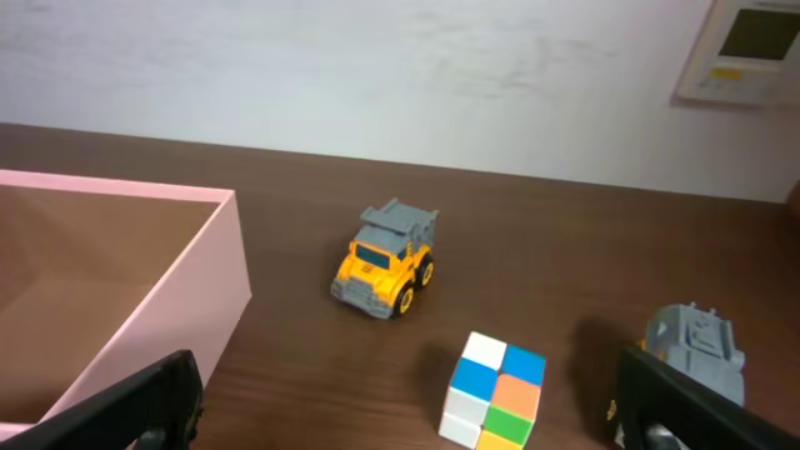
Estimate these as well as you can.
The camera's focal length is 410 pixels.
> Could you tell me how far to the left or right the colour cube at (495, 381) is from the fingers, in centimeters? Use signs: + is right.
+5.8
> Robot self-check: advance 22 centimetres in gripper direction; still short of the colour cube at (495, 381)?
Nope.
